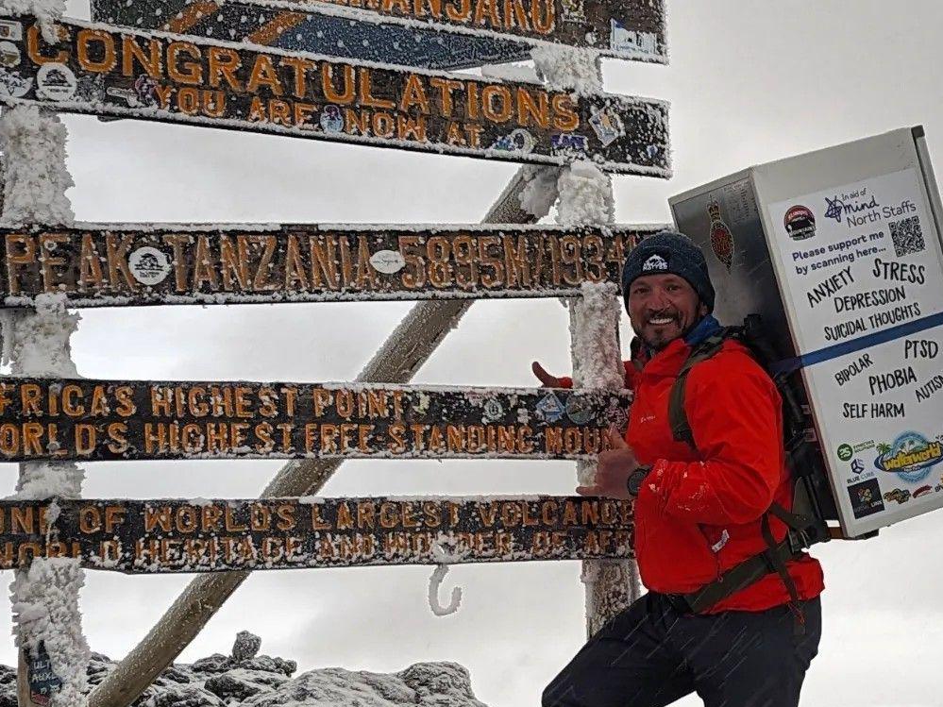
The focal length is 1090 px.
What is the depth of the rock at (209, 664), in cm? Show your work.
Opposite edges: (191, 671), (231, 658)
Physical size ≈ 30.8 cm
Size in the image = √((231 − 191)² + (671 − 658)²) = 42 px
Depth = focal length × physical size ÷ size in the image = 1090 × 30.8 ÷ 42 = 799.3 cm
